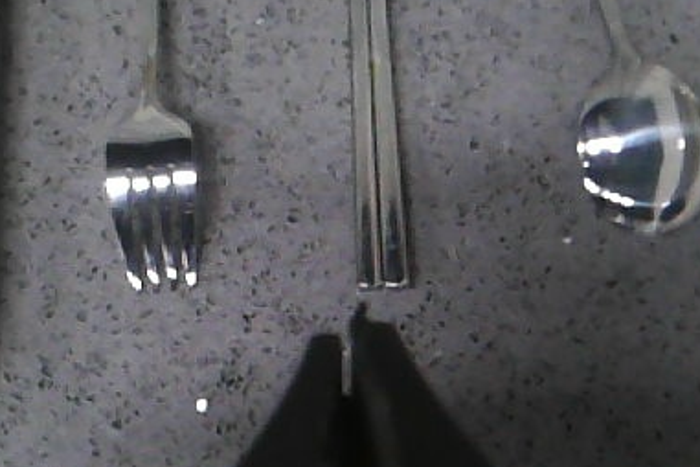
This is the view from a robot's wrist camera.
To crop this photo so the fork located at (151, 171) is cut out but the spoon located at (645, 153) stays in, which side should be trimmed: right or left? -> Left
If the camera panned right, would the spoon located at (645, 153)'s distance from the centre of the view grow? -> No
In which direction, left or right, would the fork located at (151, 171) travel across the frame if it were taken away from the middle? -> Left
